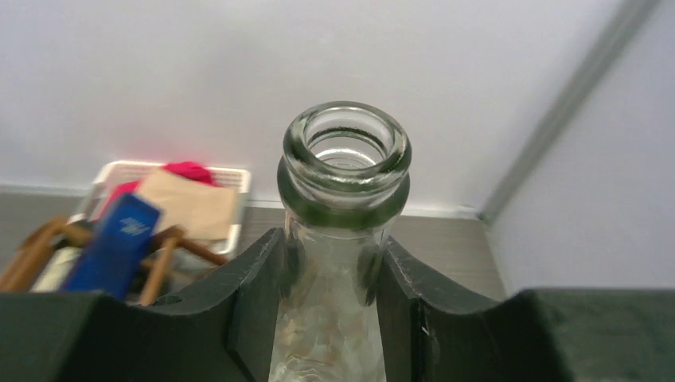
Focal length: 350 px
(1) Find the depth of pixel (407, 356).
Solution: roughly 3.2 in
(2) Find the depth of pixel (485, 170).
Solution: roughly 29.5 in
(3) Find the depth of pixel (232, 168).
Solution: roughly 29.1 in
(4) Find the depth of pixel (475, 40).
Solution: roughly 21.2 in
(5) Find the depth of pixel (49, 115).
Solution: roughly 25.1 in
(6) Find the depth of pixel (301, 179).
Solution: roughly 4.0 in
